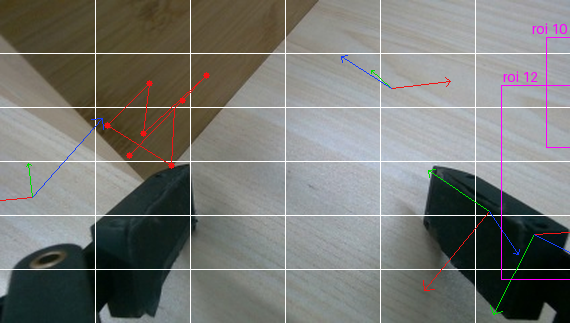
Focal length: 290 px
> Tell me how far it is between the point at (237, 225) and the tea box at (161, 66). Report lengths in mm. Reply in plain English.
My estimate is 56 millimeters.
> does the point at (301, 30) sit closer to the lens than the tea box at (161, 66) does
No
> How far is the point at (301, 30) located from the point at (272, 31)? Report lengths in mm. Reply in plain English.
Best guess: 25 millimeters.
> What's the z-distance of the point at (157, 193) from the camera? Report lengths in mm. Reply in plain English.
About 70 millimeters.
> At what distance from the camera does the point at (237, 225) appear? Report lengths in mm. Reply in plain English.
Depth: 102 millimeters.
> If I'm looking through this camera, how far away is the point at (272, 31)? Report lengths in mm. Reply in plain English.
Close to 134 millimeters.
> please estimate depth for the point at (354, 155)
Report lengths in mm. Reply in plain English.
It's about 116 millimeters away.
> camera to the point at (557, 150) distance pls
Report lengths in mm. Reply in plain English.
Estimated at 117 millimeters.
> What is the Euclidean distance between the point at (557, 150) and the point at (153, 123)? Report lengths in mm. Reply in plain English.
~153 millimeters
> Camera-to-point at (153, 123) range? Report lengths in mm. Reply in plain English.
Estimated at 94 millimeters.
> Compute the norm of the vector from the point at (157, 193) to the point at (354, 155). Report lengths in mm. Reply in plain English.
roughly 74 millimeters
